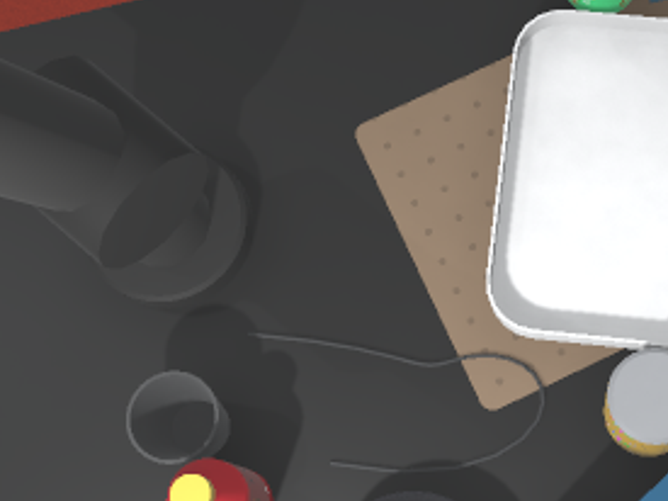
point-to-point distance the spot at pixel (217, 183)–the tray seen at (644, 183):
0.366 m.
the spot at pixel (200, 212) depth:
1.142 m.
direct distance the spot at pixel (270, 193)–the spot at pixel (137, 285):
0.140 m.
